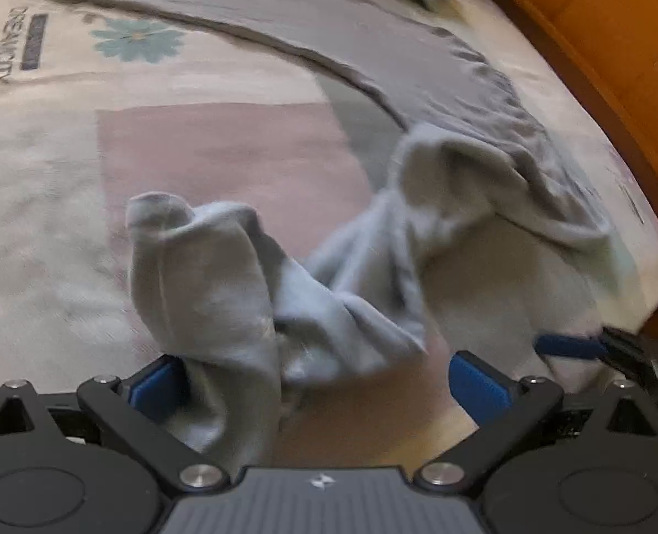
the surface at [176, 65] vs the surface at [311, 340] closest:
surface at [311, 340]
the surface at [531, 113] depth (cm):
50.5
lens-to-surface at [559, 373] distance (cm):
28.6
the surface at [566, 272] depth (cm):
35.3
